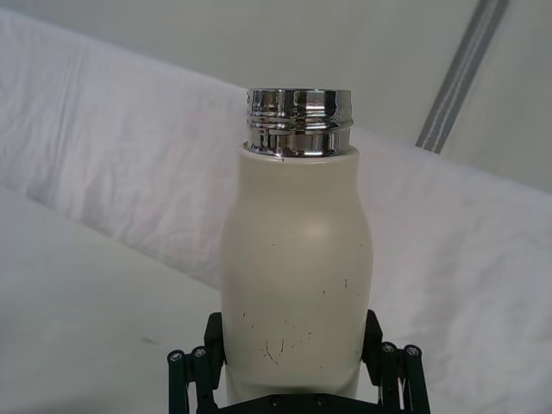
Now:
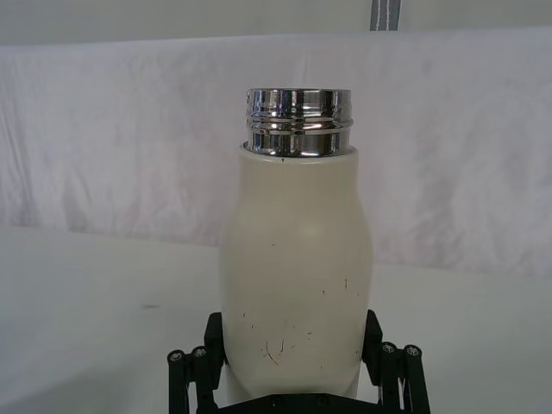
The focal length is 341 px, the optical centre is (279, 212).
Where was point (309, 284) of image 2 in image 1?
moved
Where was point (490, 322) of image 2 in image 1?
out of view
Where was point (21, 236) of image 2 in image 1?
[38, 214]
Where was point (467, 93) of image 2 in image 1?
[494, 235]
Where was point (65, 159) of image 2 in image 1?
[105, 154]
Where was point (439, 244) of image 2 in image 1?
[425, 358]
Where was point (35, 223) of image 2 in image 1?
[51, 201]
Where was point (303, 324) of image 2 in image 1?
moved
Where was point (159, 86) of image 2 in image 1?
[220, 126]
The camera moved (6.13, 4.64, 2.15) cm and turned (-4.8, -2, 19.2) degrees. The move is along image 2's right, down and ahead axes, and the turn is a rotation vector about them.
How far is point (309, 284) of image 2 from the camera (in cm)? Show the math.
In image 1: it moved, so can't triangulate
Depth ≈ 12.5 cm
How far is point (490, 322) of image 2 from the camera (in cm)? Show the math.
In image 1: out of view, so can't triangulate
Depth ≈ 34.7 cm
